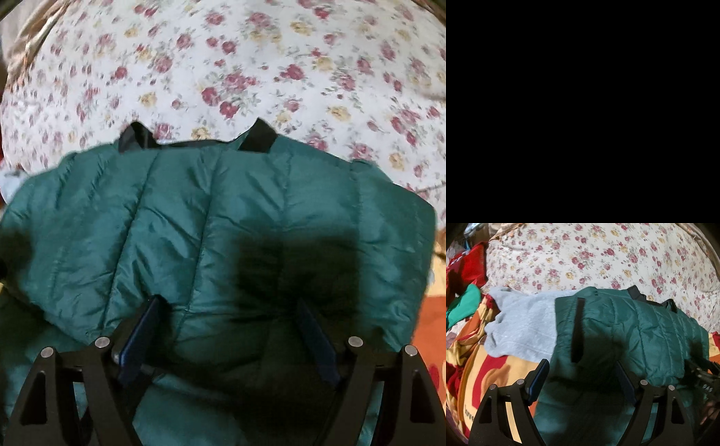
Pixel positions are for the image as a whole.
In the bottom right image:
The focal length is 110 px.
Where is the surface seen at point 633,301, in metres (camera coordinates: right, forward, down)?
(0.097, 0.173, -0.063)

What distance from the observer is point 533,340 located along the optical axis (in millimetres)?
204

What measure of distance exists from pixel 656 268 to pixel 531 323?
1.307 ft

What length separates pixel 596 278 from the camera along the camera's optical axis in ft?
0.89

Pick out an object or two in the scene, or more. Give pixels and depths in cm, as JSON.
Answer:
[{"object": "black strip", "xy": [578, 329], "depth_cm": 15.1}, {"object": "light grey sweatshirt", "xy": [523, 329], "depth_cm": 20.1}, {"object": "dark green quilted puffer jacket", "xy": [643, 329], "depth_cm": 15.1}, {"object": "floral quilt", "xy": [600, 257], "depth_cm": 24.6}]

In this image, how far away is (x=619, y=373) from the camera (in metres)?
0.10

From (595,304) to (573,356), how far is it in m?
0.08

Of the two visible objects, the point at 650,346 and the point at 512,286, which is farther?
the point at 512,286

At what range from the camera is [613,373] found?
5.48 inches

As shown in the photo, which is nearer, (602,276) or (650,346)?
(650,346)

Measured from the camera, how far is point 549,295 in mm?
266

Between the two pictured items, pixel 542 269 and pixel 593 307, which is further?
pixel 542 269

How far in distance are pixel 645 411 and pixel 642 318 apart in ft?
0.50

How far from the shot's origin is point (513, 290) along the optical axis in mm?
310

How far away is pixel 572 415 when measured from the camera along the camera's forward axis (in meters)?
0.11

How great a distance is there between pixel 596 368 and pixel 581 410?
6.4 centimetres

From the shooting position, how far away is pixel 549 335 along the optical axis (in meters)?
0.23

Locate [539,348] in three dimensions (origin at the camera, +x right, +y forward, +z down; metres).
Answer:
(-0.086, 0.204, 0.026)
